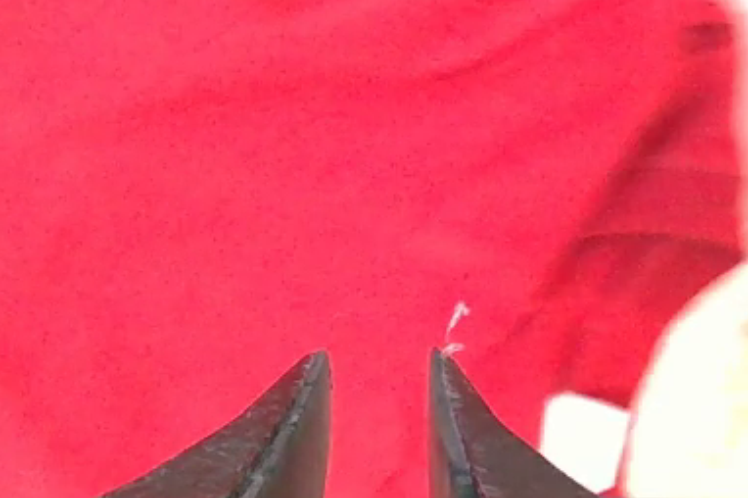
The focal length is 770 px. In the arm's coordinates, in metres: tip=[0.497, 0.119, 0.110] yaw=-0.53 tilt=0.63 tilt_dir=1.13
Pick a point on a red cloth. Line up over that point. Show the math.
Red cloth: at (81, 183)
Going straight down, the gripper lands at: (406, 268)
Gap right in the picture: about -0.097 m
Gap up in the picture: about 0.025 m
Picture right, in the arm's axes = (cos(yaw), sin(yaw)) = (cos(-0.53), sin(-0.53)) = (0.863, -0.506)
Picture up, in the arm's axes = (-sin(yaw), cos(yaw)) = (0.506, 0.863)
Move = gap right * picture right + gap up * picture up = -0.097 * (0.863, -0.506) + 0.025 * (0.506, 0.863) = (-0.071, 0.071) m
Goal = tip + move = (0.497, 0.119) + (-0.071, 0.071) = (0.426, 0.190) m
Length of the move = sqrt((-0.071)^2 + 0.071^2) = 0.100 m
Lined up already (within 0.02 m)? 0.100 >= 0.02, so no
